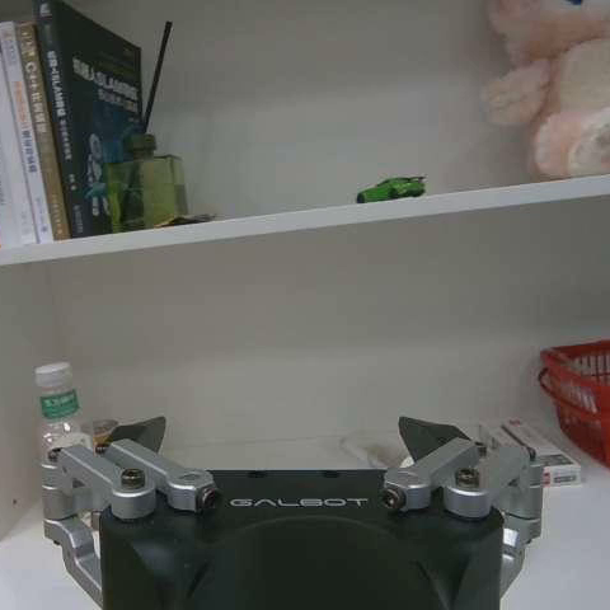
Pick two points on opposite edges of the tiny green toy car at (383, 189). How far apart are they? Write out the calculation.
Real size ≈ 7.2 cm
Opposite edges: (359, 193), (424, 184)
Size in the image = √((424 - 359)² + (193 - 184)²) = 66 px
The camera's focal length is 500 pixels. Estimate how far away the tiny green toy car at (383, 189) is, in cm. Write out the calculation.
Depth = focal length · real size / size in the image = 500 · 7.2 / 66 = 54.5 cm
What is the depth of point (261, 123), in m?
0.708
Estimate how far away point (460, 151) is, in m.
0.688
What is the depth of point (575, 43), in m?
0.552
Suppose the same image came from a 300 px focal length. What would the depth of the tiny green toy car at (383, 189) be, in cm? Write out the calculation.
Depth = focal length · real size / size in the image = 300 · 7.2 / 66 = 32.7 cm
